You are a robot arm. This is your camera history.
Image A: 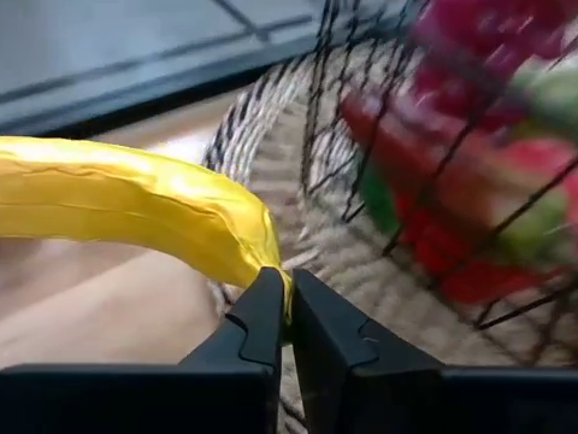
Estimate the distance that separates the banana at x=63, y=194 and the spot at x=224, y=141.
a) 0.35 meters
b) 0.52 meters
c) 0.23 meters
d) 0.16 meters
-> d)
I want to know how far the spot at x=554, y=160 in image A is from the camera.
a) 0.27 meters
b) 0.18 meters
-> b)
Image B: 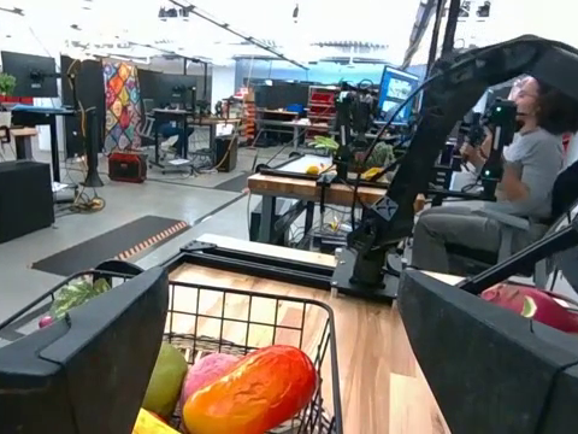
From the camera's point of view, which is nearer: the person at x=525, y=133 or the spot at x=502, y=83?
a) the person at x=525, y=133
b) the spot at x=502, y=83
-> b)
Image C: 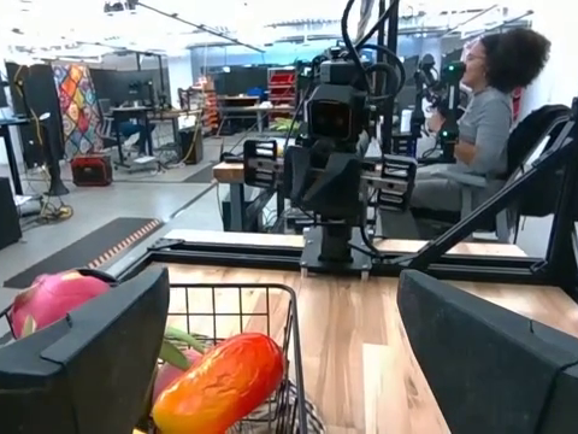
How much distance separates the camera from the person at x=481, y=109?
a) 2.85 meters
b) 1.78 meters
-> b)
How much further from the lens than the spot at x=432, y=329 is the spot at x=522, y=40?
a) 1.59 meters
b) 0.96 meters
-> a)
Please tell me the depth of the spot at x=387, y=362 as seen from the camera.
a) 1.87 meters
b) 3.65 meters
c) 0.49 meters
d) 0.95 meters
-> c)
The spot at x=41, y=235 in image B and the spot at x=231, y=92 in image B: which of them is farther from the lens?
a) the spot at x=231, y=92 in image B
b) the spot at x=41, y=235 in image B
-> a)
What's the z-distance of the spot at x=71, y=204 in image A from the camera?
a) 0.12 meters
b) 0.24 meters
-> a)
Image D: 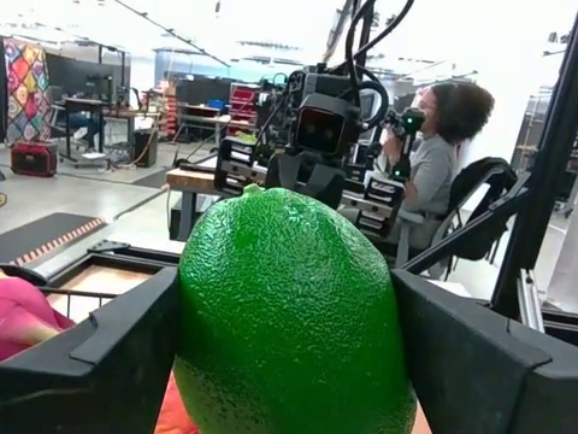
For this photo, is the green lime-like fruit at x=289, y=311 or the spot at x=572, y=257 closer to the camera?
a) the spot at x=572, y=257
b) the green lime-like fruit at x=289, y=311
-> b)
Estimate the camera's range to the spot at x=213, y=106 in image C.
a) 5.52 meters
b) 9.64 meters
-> a)
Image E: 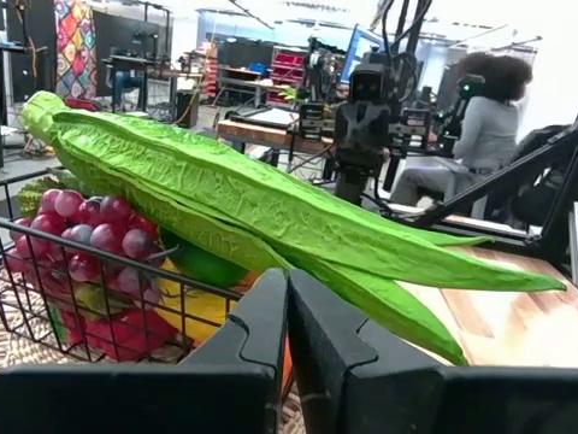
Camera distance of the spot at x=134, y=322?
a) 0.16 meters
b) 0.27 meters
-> b)
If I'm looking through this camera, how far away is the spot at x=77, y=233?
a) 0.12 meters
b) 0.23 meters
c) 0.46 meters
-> b)
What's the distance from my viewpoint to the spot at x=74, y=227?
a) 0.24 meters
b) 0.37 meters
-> a)
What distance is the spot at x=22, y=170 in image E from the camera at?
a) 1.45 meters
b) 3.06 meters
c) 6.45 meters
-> b)
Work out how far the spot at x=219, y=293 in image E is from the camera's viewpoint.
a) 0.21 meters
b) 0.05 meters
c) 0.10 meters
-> a)
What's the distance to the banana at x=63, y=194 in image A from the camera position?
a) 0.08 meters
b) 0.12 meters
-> b)
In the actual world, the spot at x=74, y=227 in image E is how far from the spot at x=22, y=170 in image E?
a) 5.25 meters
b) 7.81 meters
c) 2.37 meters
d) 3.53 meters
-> d)
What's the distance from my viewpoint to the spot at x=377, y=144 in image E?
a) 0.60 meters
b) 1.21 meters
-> a)
